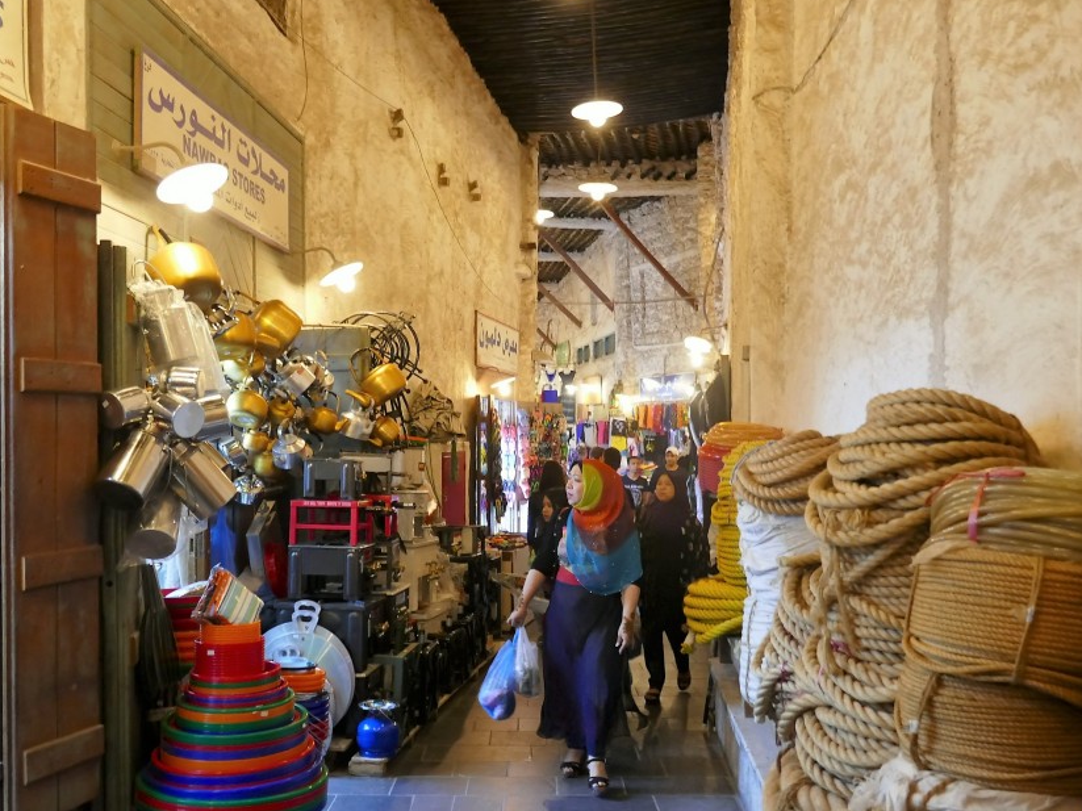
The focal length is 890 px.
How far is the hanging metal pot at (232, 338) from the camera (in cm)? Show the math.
Opposite edges: (238, 314), (238, 357)
Real span ≈ 19.4 cm
Apparent span = 357 − 314 = 43 px
Distance from the camera = focal length × real span / apparent span = 890 × 19.4 / 43 = 401.5 cm
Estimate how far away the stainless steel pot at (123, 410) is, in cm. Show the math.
Opposite edges: (101, 406), (151, 406)
Real span ≈ 16.4 cm
Apparent span = 151 − 101 = 50 px
Distance from the camera = focal length × real span / apparent span = 890 × 16.4 / 50 = 291.9 cm
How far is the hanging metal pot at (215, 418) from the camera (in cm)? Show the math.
Opposite edges: (214, 394), (214, 440)
Real span ≈ 16.4 cm
Apparent span = 440 − 394 = 46 px
Distance from the camera = focal length × real span / apparent span = 890 × 16.4 / 46 = 317.3 cm
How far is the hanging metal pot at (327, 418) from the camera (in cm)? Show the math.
Opposite edges: (305, 420), (344, 420)
Real span ≈ 20.9 cm
Apparent span = 344 − 305 = 39 px
Distance from the camera = focal length × real span / apparent span = 890 × 20.9 / 39 = 476.9 cm
